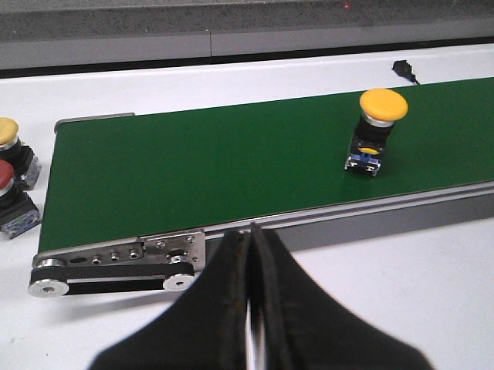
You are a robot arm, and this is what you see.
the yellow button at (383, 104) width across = 0.038 metres
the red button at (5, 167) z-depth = 0.339 metres
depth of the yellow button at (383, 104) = 0.319 metres
